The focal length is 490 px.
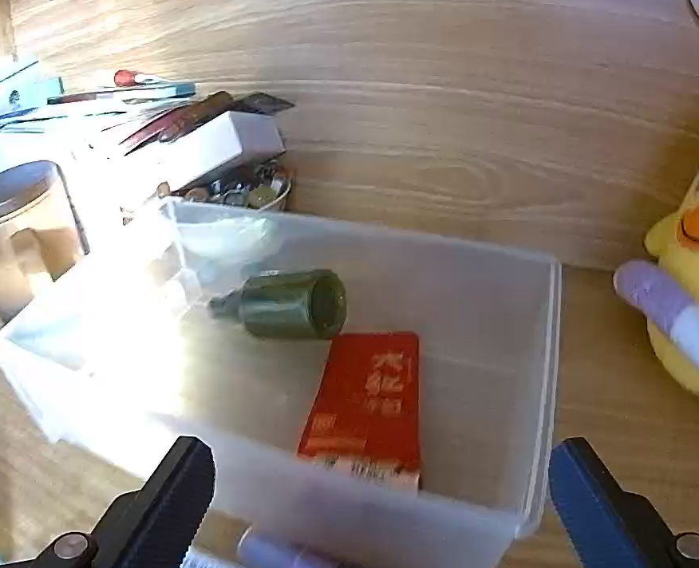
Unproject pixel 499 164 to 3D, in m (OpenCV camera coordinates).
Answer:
(0.111, -0.091, 0.351)

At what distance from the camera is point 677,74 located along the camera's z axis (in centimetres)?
26.1

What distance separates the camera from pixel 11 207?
267 mm

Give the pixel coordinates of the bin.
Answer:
[535, 393]

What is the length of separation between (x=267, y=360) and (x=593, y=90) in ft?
0.932

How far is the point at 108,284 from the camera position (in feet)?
0.919

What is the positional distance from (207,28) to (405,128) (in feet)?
0.624

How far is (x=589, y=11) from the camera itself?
265 mm

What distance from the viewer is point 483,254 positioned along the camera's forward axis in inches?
10.13

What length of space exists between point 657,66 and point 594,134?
0.071 metres

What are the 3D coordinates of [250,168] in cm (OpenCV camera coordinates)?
(-7.8, -9.1, 37.7)

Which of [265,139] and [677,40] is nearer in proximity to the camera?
[677,40]

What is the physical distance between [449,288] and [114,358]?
0.214m

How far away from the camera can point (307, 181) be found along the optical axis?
41.3 centimetres

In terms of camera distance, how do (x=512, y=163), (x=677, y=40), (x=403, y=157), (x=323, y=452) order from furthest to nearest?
(x=403, y=157) → (x=512, y=163) → (x=677, y=40) → (x=323, y=452)

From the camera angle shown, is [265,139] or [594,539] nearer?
[594,539]

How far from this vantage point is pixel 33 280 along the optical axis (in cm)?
26.6

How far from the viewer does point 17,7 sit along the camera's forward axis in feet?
1.312
